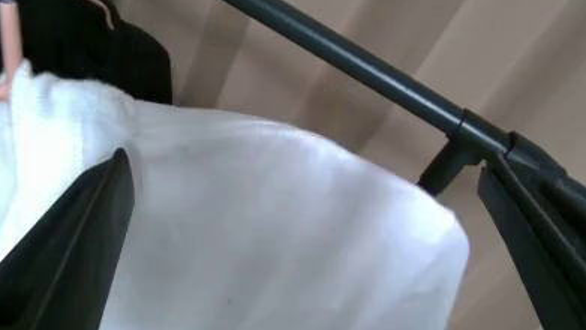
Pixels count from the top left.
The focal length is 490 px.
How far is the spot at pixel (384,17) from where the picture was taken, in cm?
53.8 centimeters.

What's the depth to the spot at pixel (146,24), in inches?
24.5 inches.

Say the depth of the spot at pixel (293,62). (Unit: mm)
612 millimeters.

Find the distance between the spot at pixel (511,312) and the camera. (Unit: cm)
71.3 centimeters.

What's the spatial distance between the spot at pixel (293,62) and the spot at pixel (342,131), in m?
0.110 meters.

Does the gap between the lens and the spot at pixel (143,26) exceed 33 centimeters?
Yes.

